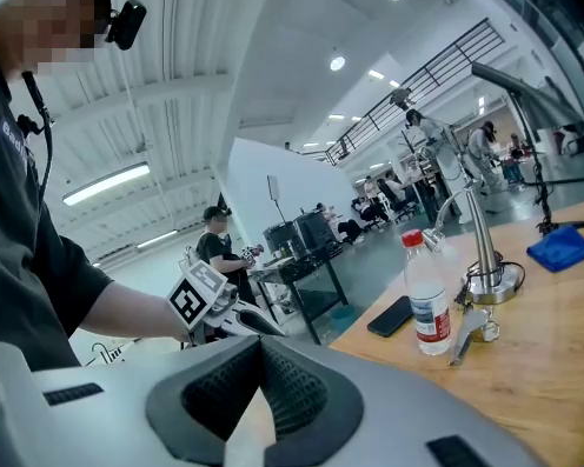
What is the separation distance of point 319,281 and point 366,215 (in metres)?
2.446

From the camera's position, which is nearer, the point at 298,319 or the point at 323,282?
the point at 298,319

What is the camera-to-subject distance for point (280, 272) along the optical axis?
1419 mm

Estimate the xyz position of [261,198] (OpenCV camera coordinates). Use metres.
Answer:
(-0.538, -0.652, 3.210)

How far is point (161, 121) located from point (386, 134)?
19.269ft

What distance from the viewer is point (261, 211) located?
10.272 feet

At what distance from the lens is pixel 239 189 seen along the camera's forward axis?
302.0 cm

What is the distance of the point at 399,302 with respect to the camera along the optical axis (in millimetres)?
449

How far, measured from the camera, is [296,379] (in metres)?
0.066

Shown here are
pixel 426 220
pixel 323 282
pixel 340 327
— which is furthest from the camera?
pixel 426 220

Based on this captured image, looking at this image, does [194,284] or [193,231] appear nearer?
[194,284]

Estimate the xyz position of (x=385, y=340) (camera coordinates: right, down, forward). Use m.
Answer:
(0.223, 0.238, 0.350)

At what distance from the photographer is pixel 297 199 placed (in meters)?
3.673

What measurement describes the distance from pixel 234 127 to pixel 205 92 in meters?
0.720

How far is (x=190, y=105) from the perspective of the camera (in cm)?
167.3

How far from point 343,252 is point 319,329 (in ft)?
7.711

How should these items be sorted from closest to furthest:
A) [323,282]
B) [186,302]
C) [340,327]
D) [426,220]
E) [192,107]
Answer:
[186,302] < [340,327] < [192,107] < [323,282] < [426,220]

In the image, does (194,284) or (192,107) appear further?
(192,107)

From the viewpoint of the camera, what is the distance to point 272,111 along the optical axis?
9.916 feet

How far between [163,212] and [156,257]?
1.176 meters

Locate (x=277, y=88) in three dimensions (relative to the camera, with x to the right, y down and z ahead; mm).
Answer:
(-168, -2381, 2535)

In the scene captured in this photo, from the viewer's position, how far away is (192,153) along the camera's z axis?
2.516 meters

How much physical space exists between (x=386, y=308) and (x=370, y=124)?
6405 mm
